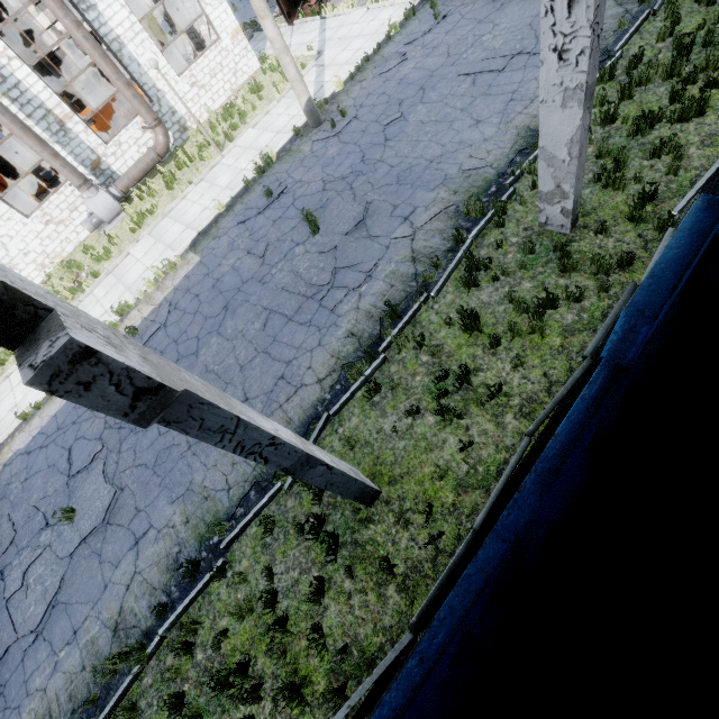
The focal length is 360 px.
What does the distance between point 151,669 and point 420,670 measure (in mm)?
6114

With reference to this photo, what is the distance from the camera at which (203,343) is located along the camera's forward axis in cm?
930

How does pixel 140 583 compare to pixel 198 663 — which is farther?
pixel 140 583

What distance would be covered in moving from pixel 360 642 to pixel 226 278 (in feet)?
29.8

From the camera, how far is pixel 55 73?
995 inches

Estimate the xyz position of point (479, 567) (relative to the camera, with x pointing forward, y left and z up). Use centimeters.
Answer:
(226, -75, -131)

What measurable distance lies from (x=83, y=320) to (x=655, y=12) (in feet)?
43.8

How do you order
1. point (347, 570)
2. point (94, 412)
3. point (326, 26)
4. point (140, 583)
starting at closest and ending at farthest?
point (347, 570)
point (140, 583)
point (94, 412)
point (326, 26)

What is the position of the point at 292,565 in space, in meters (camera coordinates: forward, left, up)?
(5.71, 1.06, -3.27)

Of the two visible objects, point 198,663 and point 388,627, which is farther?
point 198,663

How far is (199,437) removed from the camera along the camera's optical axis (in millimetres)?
2734

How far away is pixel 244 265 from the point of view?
1028 centimetres

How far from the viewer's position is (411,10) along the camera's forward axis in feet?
44.9

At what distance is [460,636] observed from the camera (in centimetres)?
231

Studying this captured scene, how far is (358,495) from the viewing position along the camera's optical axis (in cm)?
516

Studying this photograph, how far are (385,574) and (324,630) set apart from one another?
1173 millimetres

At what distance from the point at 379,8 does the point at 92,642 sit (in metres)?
23.1

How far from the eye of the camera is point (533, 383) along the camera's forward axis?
560 centimetres

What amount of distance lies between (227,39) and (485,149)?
52.5 ft

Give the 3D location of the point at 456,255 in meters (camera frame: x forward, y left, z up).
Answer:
(7.41, -2.00, 2.14)

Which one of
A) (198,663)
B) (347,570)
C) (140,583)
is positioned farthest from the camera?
(140,583)

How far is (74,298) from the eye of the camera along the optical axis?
13.7 metres

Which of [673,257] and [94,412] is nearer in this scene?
[673,257]
